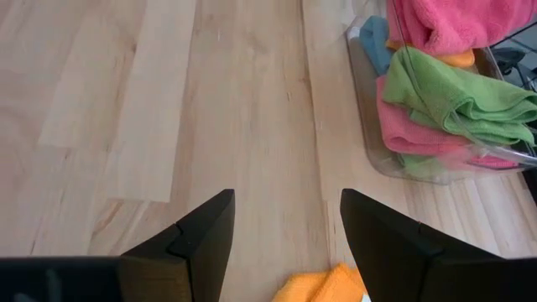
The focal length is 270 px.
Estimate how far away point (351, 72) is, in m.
0.365
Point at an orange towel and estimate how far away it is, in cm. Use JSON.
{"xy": [463, 59], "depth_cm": 30.6}
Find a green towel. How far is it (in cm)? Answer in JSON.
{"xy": [492, 105], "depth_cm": 28.2}
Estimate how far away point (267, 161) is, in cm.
25.8
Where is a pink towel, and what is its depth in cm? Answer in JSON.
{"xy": [448, 26], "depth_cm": 28.3}
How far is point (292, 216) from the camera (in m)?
0.246
